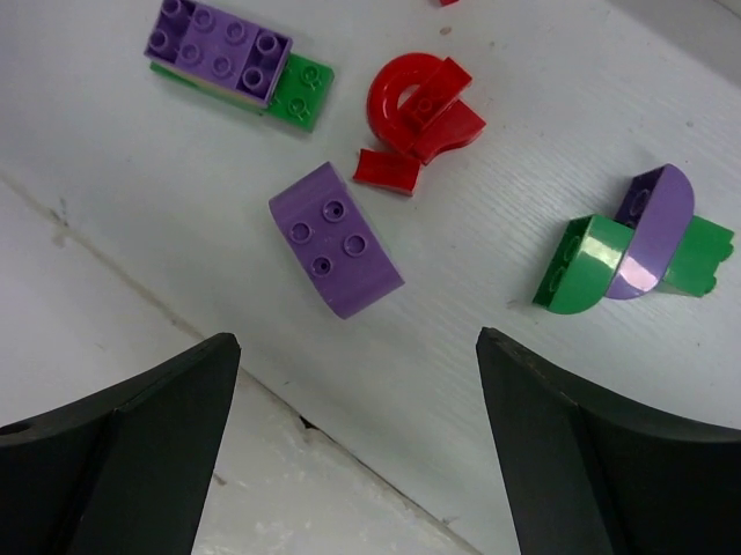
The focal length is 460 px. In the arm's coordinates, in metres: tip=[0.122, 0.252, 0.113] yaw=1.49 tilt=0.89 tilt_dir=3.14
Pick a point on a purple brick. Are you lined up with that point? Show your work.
Purple brick: at (328, 234)
Where the gripper would land if lowered straight down: (380, 319)
Offset right in the picture ≈ -0.015 m
Offset up in the picture ≈ 0.038 m
Picture right, in the arm's axes = (cos(yaw), sin(yaw)) = (cos(1.49), sin(1.49)) = (0.081, 0.997)
Picture up, in the arm's axes = (-sin(yaw), cos(yaw)) = (-0.997, 0.081)
Move = offset right * picture right + offset up * picture up = -0.015 * (0.081, 0.997) + 0.038 * (-0.997, 0.081) = (-0.039, -0.012) m
New position = tip + move = (0.122, 0.252) + (-0.039, -0.012) = (0.083, 0.240) m
Length of the move = sqrt((-0.039)^2 + (-0.012)^2) = 0.041 m
Lined up (within 0.02 m)? 0.041 >= 0.02, so no
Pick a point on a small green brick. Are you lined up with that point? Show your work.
Small green brick: at (305, 83)
Where the gripper would land if lowered straight down: (380, 319)
Offset right in the picture ≈ -0.032 m
Offset up in the picture ≈ 0.115 m
Picture right, in the arm's axes = (cos(yaw), sin(yaw)) = (cos(1.49), sin(1.49)) = (0.081, 0.997)
Picture up, in the arm's axes = (-sin(yaw), cos(yaw)) = (-0.997, 0.081)
Move = offset right * picture right + offset up * picture up = -0.032 * (0.081, 0.997) + 0.115 * (-0.997, 0.081) = (-0.117, -0.023) m
New position = tip + move = (0.122, 0.252) + (-0.117, -0.023) = (0.005, 0.229) m
Length of the move = sqrt((-0.117)^2 + (-0.023)^2) = 0.119 m
Lined up (within 0.02 m)? 0.119 >= 0.02, so no
